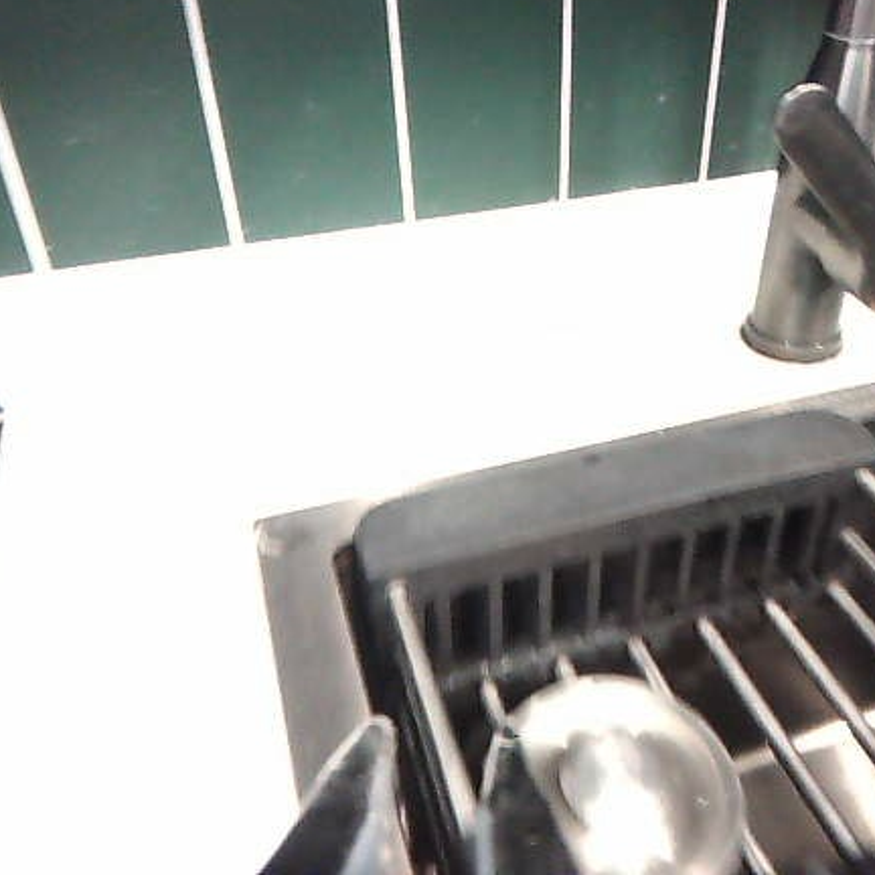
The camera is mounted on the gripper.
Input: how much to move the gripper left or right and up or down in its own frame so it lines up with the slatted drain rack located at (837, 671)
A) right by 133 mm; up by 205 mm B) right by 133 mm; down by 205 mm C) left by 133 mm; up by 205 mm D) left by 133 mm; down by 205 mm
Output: B)
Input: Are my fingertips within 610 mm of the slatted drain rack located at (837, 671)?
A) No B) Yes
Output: B)
